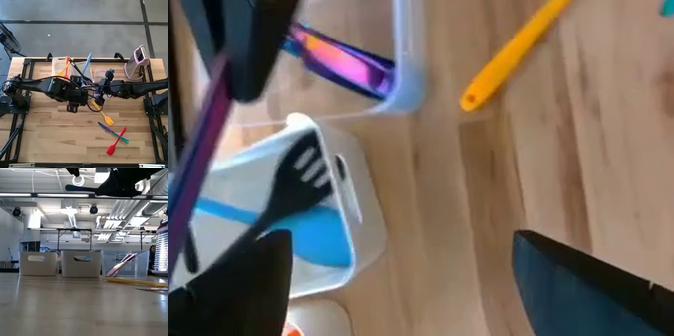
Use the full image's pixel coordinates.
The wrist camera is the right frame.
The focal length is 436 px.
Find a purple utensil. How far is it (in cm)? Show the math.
Position in the image: (334, 59)
Edge pixels: (331, 81), (346, 43)
Apparent span = √((346 − 331)² + (81 − 43)²) = 41 px
Real span ≈ 3.4 cm
Distance = focal length × real span / apparent span = 436 × 3.4 / 41 = 36.2 cm
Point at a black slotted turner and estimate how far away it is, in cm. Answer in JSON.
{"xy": [296, 180], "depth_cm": 39.1}
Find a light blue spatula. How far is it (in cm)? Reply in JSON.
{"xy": [316, 233], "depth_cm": 39.3}
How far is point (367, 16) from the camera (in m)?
0.407
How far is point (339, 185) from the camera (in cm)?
34.4
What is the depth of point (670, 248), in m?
0.304
